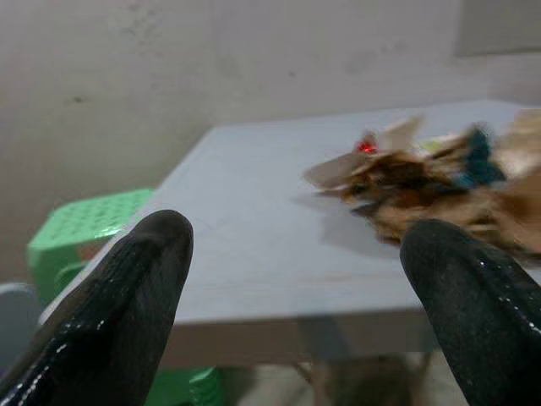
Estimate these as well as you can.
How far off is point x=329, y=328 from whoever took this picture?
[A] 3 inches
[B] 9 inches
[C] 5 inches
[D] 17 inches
B
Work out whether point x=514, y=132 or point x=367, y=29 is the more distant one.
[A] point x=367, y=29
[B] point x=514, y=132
A
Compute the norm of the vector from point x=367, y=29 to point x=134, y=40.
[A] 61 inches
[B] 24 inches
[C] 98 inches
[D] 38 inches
B
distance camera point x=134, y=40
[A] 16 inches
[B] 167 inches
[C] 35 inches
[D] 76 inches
C
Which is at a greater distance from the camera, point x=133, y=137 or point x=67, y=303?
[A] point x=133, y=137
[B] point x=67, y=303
A
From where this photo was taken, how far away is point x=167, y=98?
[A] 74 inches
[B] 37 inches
B
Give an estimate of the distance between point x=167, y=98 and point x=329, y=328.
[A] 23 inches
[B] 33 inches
B
